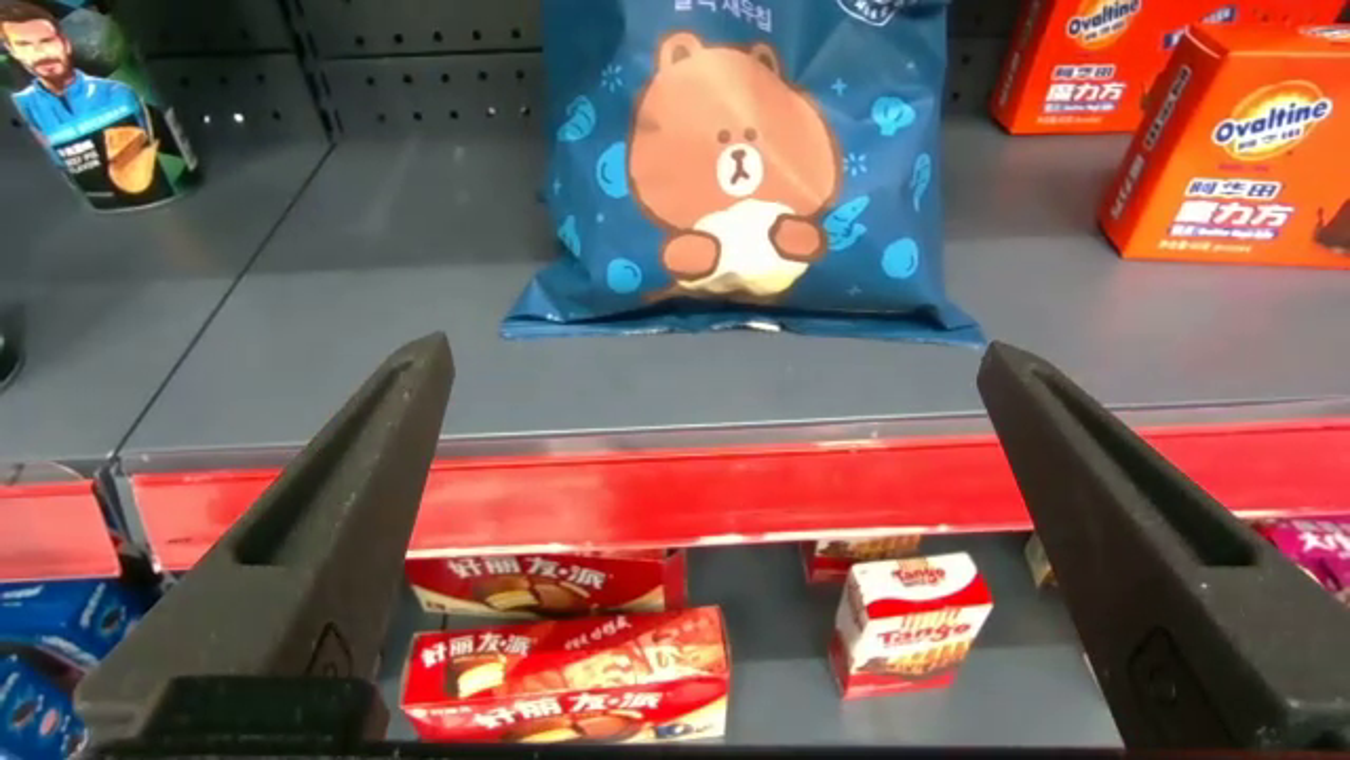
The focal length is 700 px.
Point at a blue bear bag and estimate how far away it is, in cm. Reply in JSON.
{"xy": [743, 188], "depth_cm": 25.6}
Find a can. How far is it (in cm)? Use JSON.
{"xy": [100, 119], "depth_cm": 36.5}
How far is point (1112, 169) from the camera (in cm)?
40.6
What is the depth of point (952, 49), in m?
0.449
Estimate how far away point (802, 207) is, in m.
0.258
